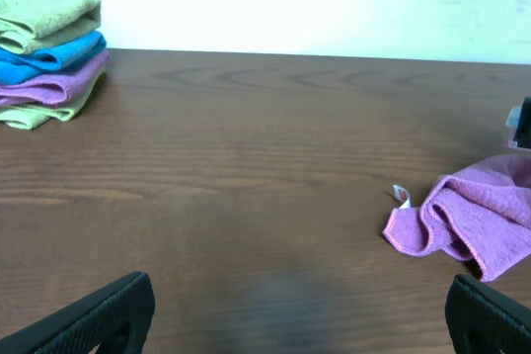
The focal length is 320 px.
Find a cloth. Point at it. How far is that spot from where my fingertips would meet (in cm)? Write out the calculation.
Where the fingertips would meet: at (294, 290), depth ≈ 9.5 cm
Cloth: at (476, 221), depth ≈ 31.2 cm
Ahead = object depth − fingertip depth = 31.2 − 9.5 = 21.7 cm
Right of the fingertips ≈ 17.6 cm
Down from the fingertips ≈ 1.0 cm
Straight-line distance = √(ahead² + right² + down²) = √(21.7² + 17.6² + 1.0²) = 28.0 cm
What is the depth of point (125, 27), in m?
0.521
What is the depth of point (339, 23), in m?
0.592
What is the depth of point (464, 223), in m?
0.305
